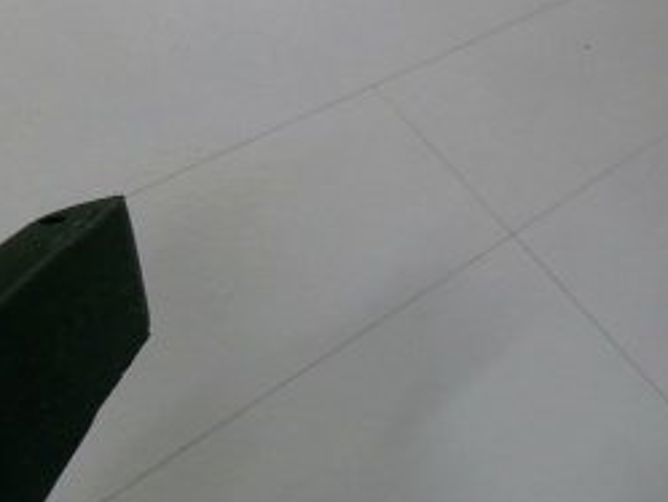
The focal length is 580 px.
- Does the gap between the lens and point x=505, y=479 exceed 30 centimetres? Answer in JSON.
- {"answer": false}
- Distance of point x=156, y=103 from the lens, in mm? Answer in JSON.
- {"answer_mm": 250}
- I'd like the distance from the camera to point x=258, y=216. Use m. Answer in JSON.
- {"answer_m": 0.224}
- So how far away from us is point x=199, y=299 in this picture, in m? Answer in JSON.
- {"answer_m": 0.206}
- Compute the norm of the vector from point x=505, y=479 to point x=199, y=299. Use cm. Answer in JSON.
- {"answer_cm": 11.8}
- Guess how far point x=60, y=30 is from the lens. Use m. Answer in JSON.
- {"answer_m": 0.269}
